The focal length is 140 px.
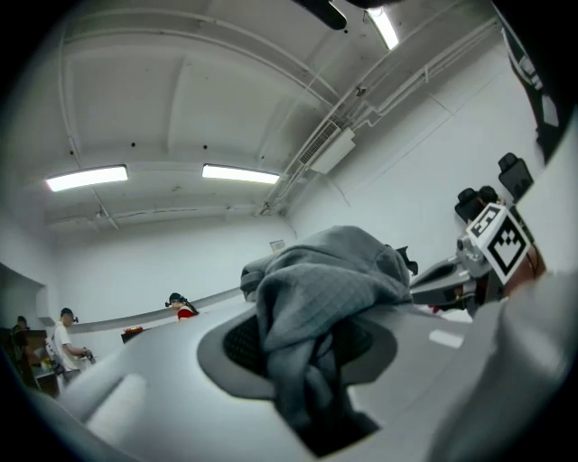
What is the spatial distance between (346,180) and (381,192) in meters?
0.766

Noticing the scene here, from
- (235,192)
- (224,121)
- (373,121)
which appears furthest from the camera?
(235,192)

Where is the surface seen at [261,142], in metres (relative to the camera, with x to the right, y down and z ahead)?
(-0.555, -1.534, 2.080)

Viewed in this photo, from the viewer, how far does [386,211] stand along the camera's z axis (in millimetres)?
2163

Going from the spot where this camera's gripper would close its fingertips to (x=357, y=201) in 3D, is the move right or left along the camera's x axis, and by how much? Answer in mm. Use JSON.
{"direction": "right", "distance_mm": 1261}

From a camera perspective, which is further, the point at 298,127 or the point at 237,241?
the point at 237,241

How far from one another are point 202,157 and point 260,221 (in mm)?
2030

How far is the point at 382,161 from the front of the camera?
2.071 m

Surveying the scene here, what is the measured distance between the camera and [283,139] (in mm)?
2197

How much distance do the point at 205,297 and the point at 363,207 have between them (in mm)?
3363

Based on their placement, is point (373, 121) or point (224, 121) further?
point (373, 121)

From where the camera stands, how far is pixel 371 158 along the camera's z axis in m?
2.193

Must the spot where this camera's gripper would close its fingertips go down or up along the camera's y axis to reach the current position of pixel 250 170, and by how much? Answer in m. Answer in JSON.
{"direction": "up", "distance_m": 0.936}

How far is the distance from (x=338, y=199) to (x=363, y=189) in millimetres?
586

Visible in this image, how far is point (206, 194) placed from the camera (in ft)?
7.862

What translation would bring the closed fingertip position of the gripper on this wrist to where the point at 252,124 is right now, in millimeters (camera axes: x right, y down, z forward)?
(-637, -1675, 1620)

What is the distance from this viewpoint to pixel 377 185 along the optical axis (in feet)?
7.245

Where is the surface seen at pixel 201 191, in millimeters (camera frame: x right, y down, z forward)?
(-1763, -748, 2279)

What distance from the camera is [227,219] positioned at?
2861 mm

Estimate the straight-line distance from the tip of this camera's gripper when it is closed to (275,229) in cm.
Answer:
353.6

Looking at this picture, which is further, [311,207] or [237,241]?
[311,207]

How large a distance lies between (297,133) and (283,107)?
599 millimetres

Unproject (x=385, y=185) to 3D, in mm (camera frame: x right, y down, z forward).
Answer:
(1648, -813, 2114)

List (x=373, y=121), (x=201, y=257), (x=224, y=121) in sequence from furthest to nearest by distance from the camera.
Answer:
(x=201, y=257) > (x=373, y=121) > (x=224, y=121)

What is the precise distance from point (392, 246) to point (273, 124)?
2.946 m

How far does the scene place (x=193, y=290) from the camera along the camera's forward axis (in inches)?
76.41

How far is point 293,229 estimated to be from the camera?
12.793 ft
